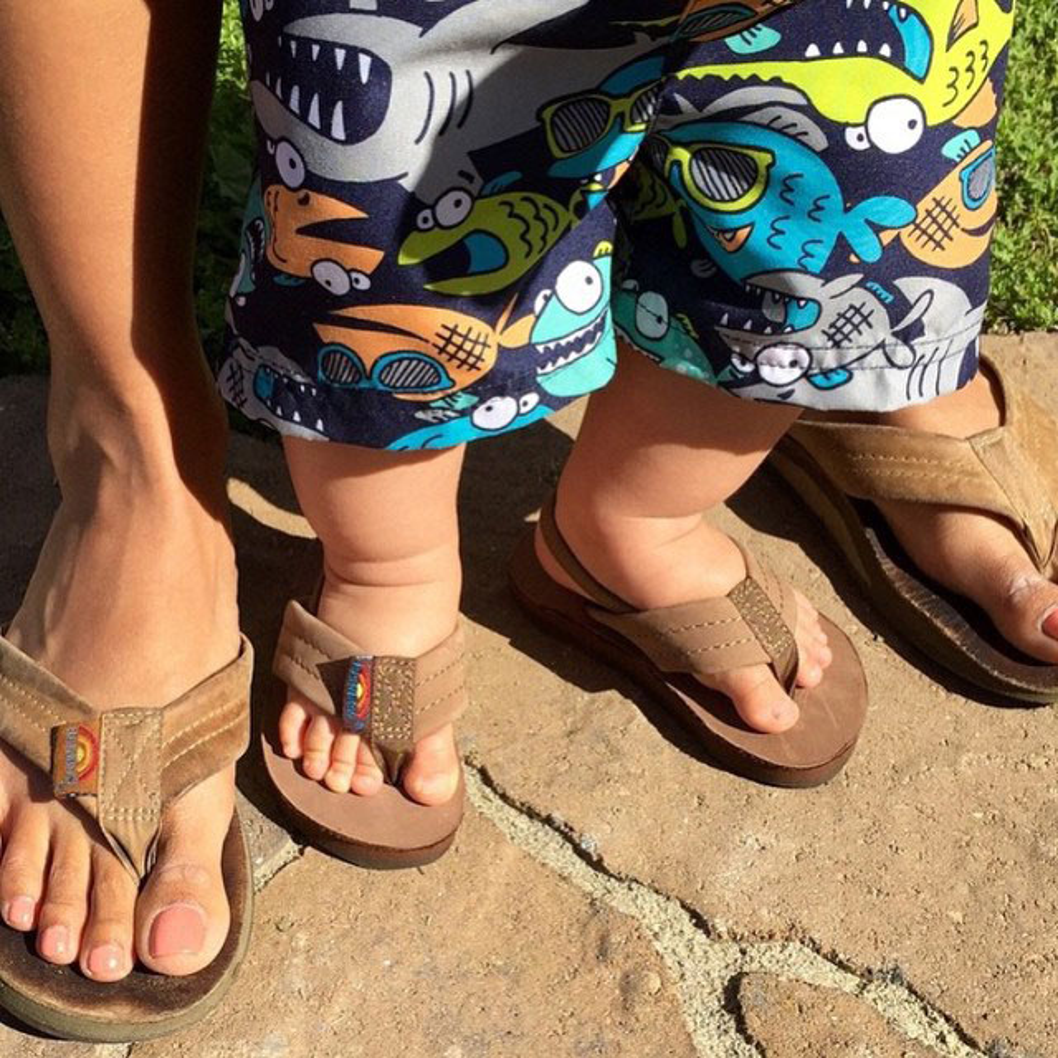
- the dark brown sandal sole near (685,688) width, estimated: 6 cm.
- camera-to-dark brown sandal sole near (685,688) distance: 68 cm.
